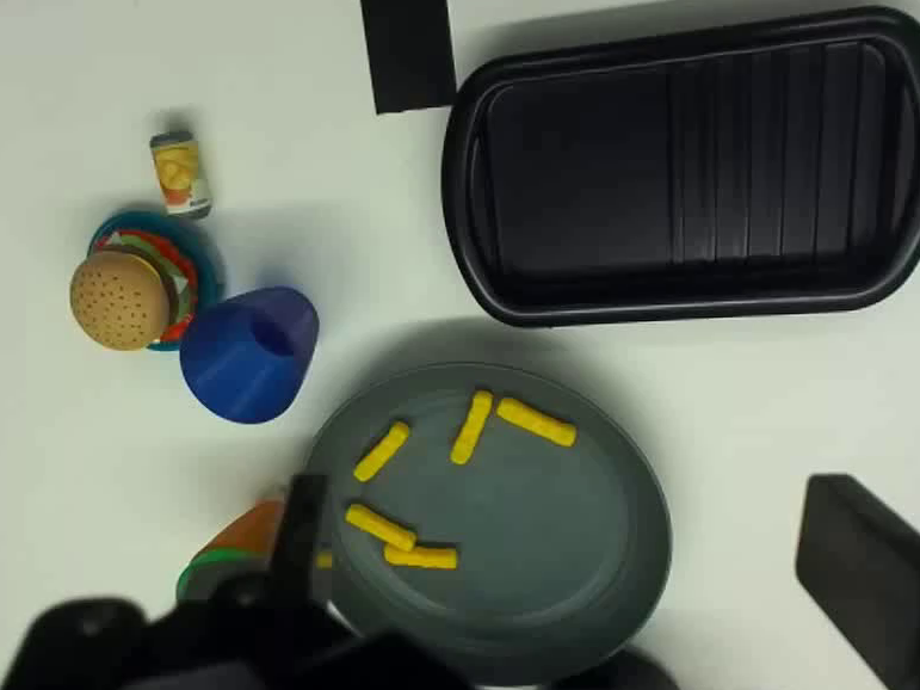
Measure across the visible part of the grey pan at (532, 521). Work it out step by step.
True size ~ 25.0 cm
Edges: (316, 443), (660, 597)
Size in pixels = sqrt((660 - 316)**2 + (597 - 443)**2) = 377 px
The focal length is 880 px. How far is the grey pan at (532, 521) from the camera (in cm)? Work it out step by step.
Distance = focal length * true size / size in pixels = 880 * 25.0 / 377 = 58.4 cm
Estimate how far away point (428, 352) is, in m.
0.580
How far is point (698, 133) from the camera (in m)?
0.483
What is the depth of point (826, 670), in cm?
60.3
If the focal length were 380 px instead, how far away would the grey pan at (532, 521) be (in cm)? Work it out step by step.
Distance = focal length * true size / size in pixels = 380 * 25.0 / 377 = 25.2 cm
